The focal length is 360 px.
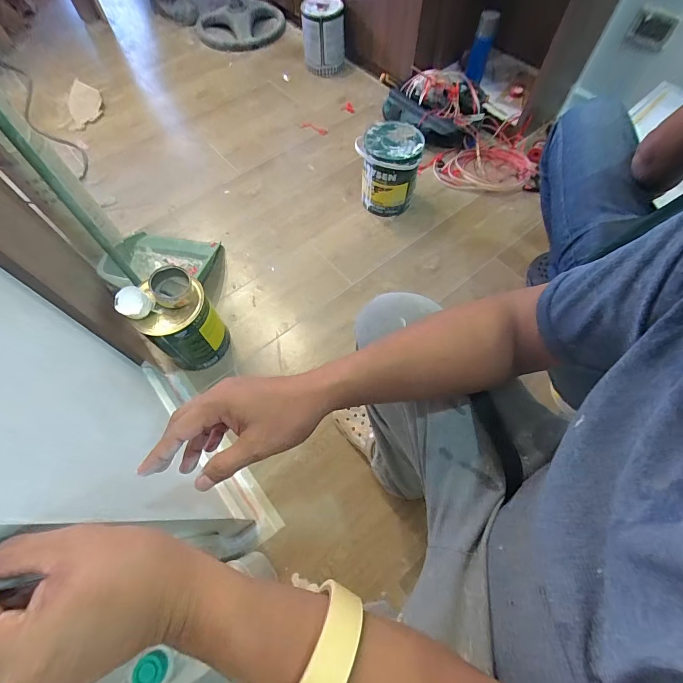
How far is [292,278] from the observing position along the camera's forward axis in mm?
1056

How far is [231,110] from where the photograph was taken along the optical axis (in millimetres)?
1277

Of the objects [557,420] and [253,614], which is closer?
[253,614]

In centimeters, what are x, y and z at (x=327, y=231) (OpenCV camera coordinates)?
(-4.4, -34.7, 113.2)

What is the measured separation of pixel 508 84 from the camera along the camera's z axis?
4.132 feet

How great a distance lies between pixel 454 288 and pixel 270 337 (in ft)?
1.760

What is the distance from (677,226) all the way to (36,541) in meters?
0.463

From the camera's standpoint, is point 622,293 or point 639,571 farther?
point 622,293

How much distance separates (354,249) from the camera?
1111mm

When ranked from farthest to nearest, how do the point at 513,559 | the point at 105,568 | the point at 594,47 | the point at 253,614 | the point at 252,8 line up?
1. the point at 252,8
2. the point at 594,47
3. the point at 513,559
4. the point at 253,614
5. the point at 105,568

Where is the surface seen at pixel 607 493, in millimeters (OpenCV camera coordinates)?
(204, 116, 273)

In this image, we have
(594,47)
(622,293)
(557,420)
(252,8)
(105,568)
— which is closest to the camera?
(105,568)

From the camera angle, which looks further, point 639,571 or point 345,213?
point 345,213

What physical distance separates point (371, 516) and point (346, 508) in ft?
0.187

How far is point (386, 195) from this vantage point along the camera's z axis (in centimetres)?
109.0

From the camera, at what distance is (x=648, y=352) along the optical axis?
245 mm

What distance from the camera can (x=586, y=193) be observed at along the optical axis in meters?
0.632

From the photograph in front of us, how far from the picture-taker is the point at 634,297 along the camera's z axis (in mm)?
265

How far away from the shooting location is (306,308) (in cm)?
100.8

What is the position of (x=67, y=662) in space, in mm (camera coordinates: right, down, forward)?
(-137, 161, 179)

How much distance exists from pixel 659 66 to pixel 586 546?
154.4cm

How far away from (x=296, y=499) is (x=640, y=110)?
1383 millimetres

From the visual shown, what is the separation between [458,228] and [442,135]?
0.387m
